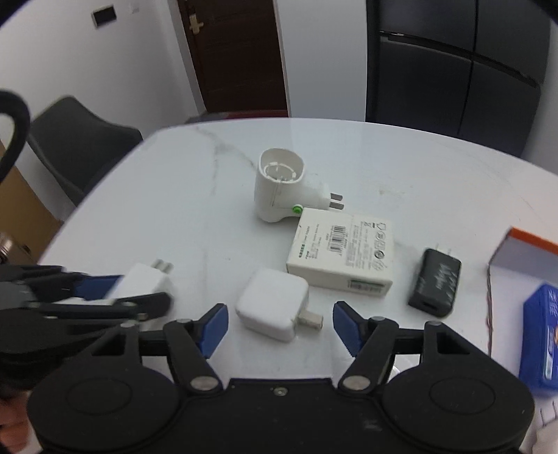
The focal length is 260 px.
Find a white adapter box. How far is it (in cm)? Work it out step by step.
Location: (344, 256)
Endpoints: (292, 243), (392, 259)
Span in the image = sqrt((392 - 292)^2 + (259 - 243)^2) = 101 px
Physical span ≈ 7.5 cm
Distance = focal length * physical span / span in the image = 260 * 7.5 / 101 = 19.3 cm
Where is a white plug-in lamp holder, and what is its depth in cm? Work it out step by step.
Location: (279, 192)
Endpoints: (254, 189), (314, 175)
Span in the image = sqrt((314 - 254)^2 + (189 - 175)^2) = 62 px
Physical span ≈ 5.2 cm
Distance = focal length * physical span / span in the image = 260 * 5.2 / 62 = 21.8 cm
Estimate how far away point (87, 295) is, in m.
0.154
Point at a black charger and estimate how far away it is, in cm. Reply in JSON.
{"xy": [435, 283], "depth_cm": 16.3}
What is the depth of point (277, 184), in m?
0.202
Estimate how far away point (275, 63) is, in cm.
159.1
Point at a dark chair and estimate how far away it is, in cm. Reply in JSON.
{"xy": [80, 147], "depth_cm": 83.7}
